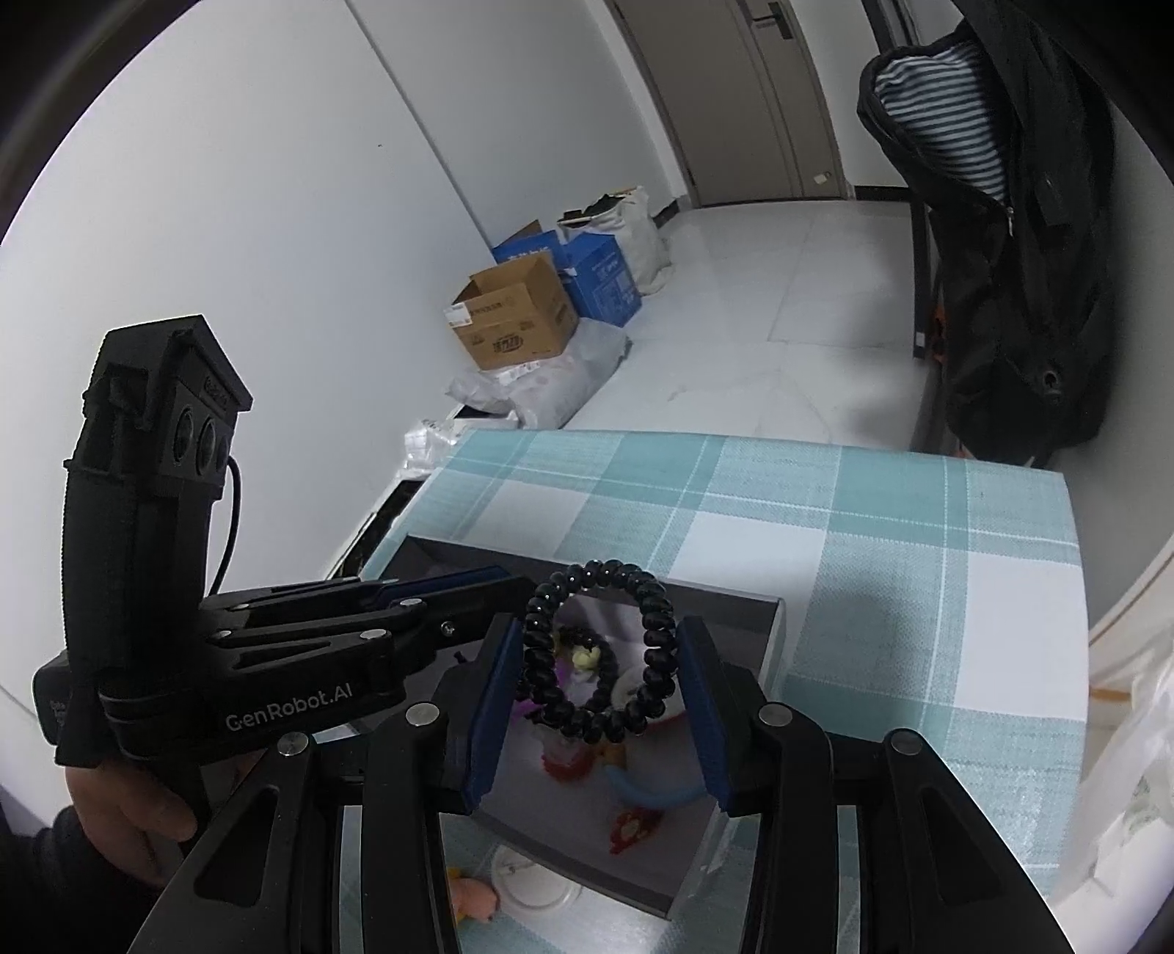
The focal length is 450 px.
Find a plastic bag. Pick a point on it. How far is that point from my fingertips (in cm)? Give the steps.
Where the fingertips would meet: pixel (603, 634), depth ≈ 12.9 cm
Plastic bag: pixel (544, 392), depth ≈ 101.8 cm
Ahead = object depth - fingertip depth = 101.8 - 12.9 = 88.9 cm
Right of the fingertips ≈ -12.9 cm
Down from the fingertips ≈ -30.9 cm
Total distance = √(ahead² + right² + down²) = √(88.9² + (-12.9)² + (-30.9)²) = 95.0 cm
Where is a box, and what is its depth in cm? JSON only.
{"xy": [515, 312], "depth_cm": 98.7}
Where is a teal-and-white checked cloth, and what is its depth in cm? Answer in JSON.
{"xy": [927, 581], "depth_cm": 16.0}
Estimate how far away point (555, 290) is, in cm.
103.5
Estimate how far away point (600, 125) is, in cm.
142.3
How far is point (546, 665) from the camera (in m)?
0.119
